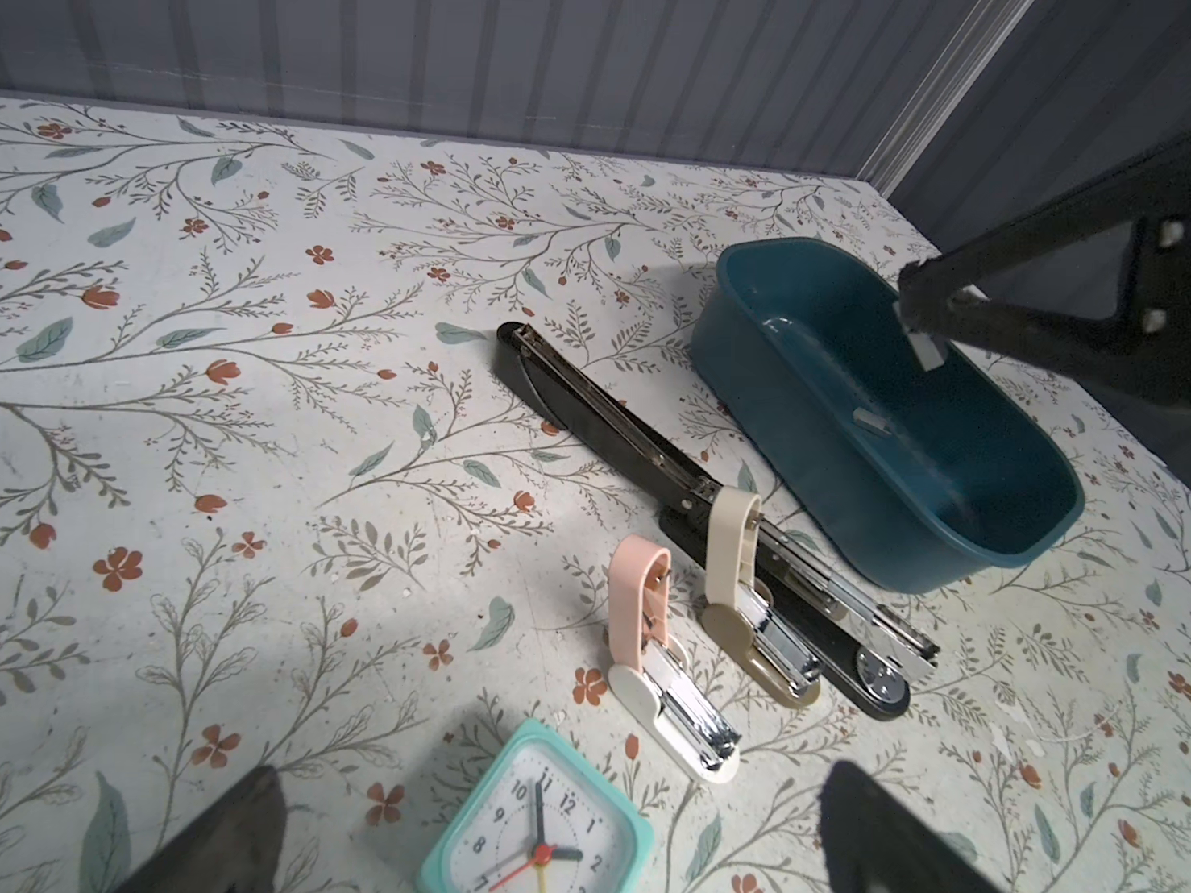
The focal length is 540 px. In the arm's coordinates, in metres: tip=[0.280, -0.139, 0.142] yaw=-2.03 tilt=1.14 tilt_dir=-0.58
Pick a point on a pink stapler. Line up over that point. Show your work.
Pink stapler: pixel (655, 670)
Where the gripper would land: (460, 863)
Offset right in the picture ≈ 0.079 m
Offset up in the picture ≈ 0.067 m
Picture right, in the arm's axes = (cos(yaw), sin(yaw)) = (cos(-2.03), sin(-2.03)) = (-0.443, -0.896)
Picture up, in the arm's axes = (-sin(yaw), cos(yaw)) = (0.896, -0.443)
Move = offset right * picture right + offset up * picture up = 0.079 * (-0.443, -0.896) + 0.067 * (0.896, -0.443) = (0.025, -0.100) m
Goal = tip + move = (0.280, -0.139) + (0.025, -0.100) = (0.305, -0.239) m
Distance to move = sqrt(0.025^2 + (-0.100)^2) = 0.103 m
Already lined up (within 0.02 m)? 0.103 >= 0.02, so no
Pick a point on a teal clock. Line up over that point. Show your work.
Teal clock: pixel (533, 846)
Where the gripper would land: (460, 863)
Offset right in the picture ≈ 0.024 m
Offset up in the picture ≈ 0.005 m
Picture right, in the arm's axes = (cos(yaw), sin(yaw)) = (cos(-2.03), sin(-2.03)) = (-0.443, -0.896)
Picture up, in the arm's axes = (-sin(yaw), cos(yaw)) = (0.896, -0.443)
Move = offset right * picture right + offset up * picture up = 0.024 * (-0.443, -0.896) + 0.005 * (0.896, -0.443) = (-0.006, -0.024) m
Goal = tip + move = (0.280, -0.139) + (-0.006, -0.024) = (0.274, -0.163) m
Distance to move = sqrt((-0.006)^2 + (-0.024)^2) = 0.025 m
Already lined up (within 0.02 m)? 0.025 >= 0.02, so no
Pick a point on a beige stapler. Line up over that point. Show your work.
Beige stapler: pixel (740, 586)
Where the gripper would land: (460, 863)
Offset right in the picture ≈ 0.124 m
Offset up in the picture ≈ 0.107 m
Picture right, in the arm's axes = (cos(yaw), sin(yaw)) = (cos(-2.03), sin(-2.03)) = (-0.443, -0.896)
Picture up, in the arm's axes = (-sin(yaw), cos(yaw)) = (0.896, -0.443)
Move = offset right * picture right + offset up * picture up = 0.124 * (-0.443, -0.896) + 0.107 * (0.896, -0.443) = (0.041, -0.159) m
Goal = tip + move = (0.280, -0.139) + (0.041, -0.159) = (0.321, -0.298) m
Distance to move = sqrt(0.041^2 + (-0.159)^2) = 0.164 m
Already lined up (within 0.02 m)? 0.164 >= 0.02, so no
